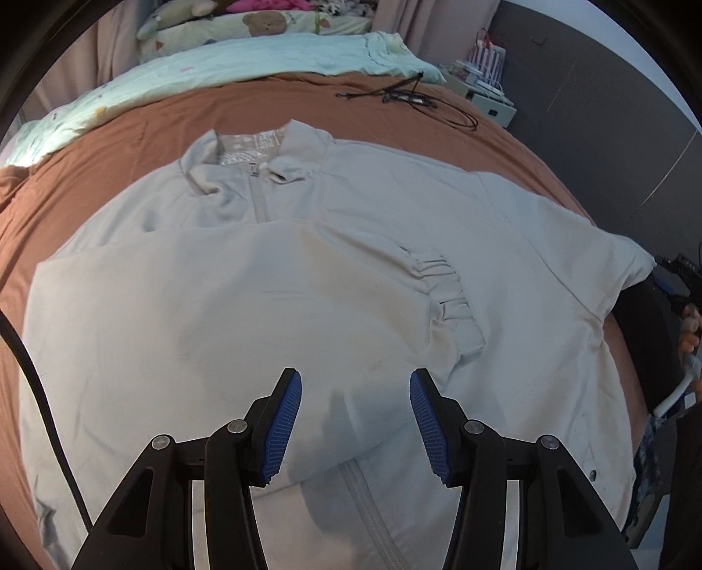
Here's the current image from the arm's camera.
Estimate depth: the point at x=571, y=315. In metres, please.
0.244 m
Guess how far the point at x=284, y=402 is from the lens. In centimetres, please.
9.2 cm
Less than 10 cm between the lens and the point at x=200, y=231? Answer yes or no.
no
